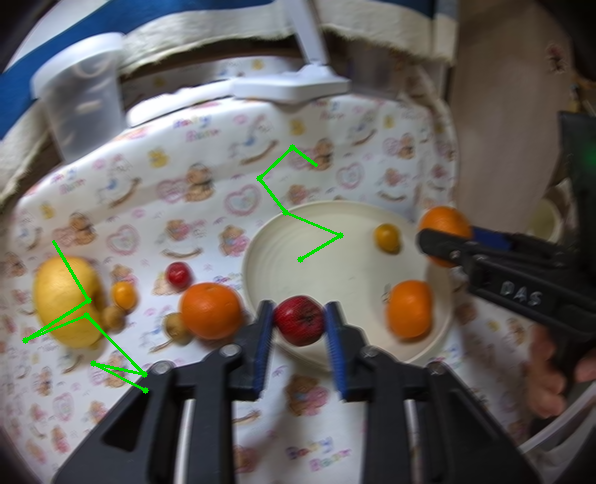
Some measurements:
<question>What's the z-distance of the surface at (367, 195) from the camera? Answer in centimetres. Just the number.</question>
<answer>27.7</answer>
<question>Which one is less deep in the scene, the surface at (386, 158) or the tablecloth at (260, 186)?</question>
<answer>tablecloth at (260, 186)</answer>
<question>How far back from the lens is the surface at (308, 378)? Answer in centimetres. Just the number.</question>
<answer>15.0</answer>
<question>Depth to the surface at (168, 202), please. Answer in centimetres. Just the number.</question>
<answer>18.5</answer>
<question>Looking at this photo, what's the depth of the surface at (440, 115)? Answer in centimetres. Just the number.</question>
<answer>25.3</answer>
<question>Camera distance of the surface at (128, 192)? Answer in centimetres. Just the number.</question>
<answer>15.9</answer>
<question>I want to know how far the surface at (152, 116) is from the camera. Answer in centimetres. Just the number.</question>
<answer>16.0</answer>
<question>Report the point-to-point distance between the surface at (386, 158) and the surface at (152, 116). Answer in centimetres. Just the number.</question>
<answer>27.5</answer>
